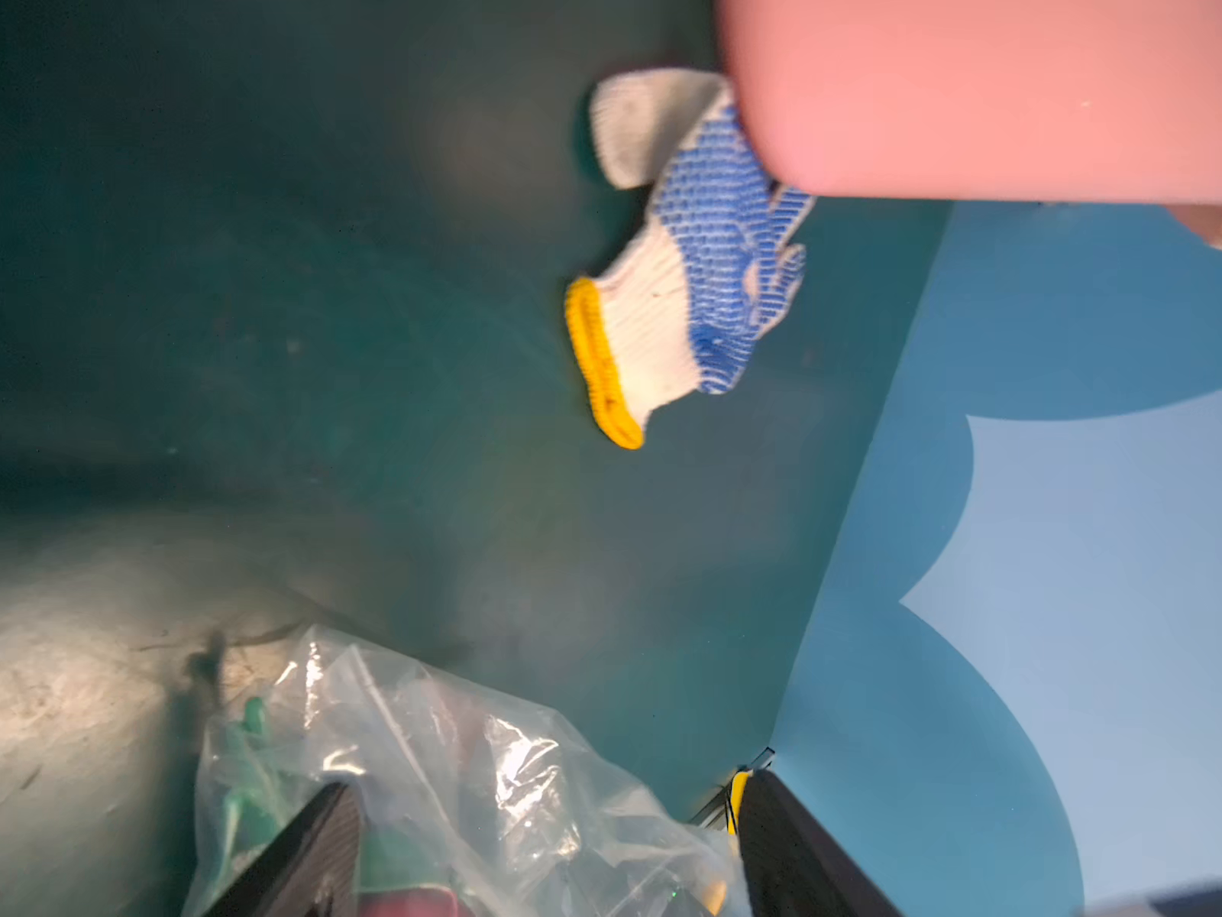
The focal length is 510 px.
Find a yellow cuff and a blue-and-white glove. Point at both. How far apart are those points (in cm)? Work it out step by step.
Yellow cuff: at (619, 425), depth ≈ 21.2 cm
Blue-and-white glove: at (670, 319), depth ≈ 20.0 cm
Gap in the image plane ≈ 4.2 cm
Depth gap = 21.2 − 20.0 = 1.2 cm
Straight-line distance = √(gap in the image plane² + depth gap²) = √(4.2² + 1.2²) = 4.4 cm
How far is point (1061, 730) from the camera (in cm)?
51.2
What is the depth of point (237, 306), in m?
0.113
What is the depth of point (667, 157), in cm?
18.0
